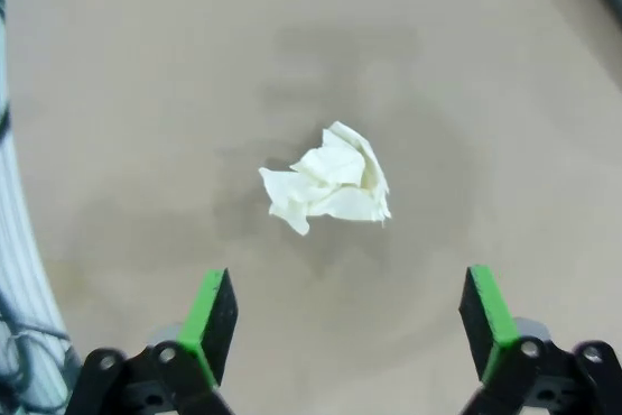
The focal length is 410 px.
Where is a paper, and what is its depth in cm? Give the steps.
Position in the image: (336, 181)
Edge pixels: (268, 194), (379, 166)
Size in pixels = sqrt((379 - 268)^2 + (194 - 166)^2) = 114 px
Real size ≈ 5.9 cm
Distance from the camera = focal length * real size / size in pixels = 410 * 5.9 / 114 = 21.2 cm
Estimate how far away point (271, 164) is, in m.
0.23
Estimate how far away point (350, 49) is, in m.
0.23
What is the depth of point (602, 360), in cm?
7.8
